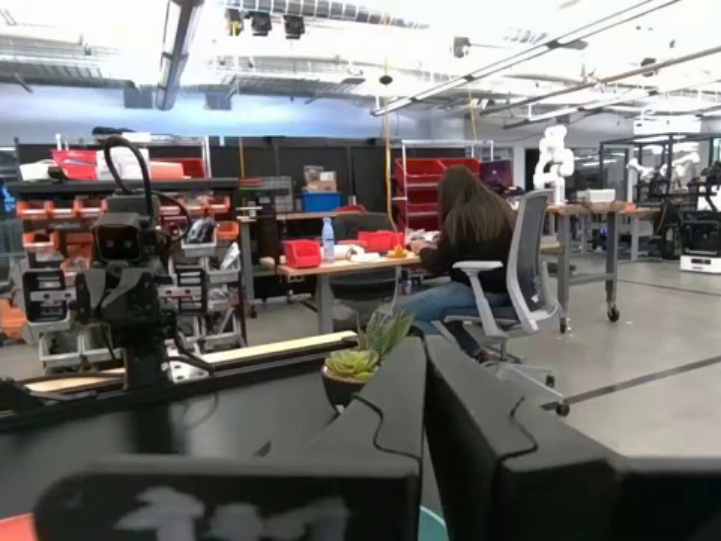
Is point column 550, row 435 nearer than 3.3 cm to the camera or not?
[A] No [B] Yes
A
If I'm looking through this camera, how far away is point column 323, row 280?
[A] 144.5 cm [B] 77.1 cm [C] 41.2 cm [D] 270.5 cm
D
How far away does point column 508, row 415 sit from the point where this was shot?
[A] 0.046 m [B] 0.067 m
B
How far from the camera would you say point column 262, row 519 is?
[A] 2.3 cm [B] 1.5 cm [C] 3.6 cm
C
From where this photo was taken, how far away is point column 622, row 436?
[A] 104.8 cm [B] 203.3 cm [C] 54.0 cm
B
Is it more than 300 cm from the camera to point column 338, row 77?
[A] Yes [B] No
A
